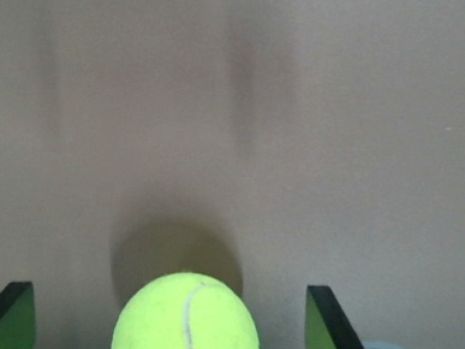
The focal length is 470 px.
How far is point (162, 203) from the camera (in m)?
0.23
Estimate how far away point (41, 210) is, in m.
0.24
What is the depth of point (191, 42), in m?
0.22
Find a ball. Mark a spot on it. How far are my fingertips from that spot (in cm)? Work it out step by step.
Where the fingertips would meet: at (174, 295), depth ≈ 16.4 cm
Ball: at (184, 344), depth ≈ 17.8 cm
Ahead = object depth − fingertip depth = 17.8 − 16.4 = 1.4 cm
Right of the fingertips ≈ 0.3 cm
Down from the fingertips ≈ 2.5 cm
Straight-line distance = √(ahead² + right² + down²) = √(1.4² + 0.3² + 2.5²) = 2.9 cm
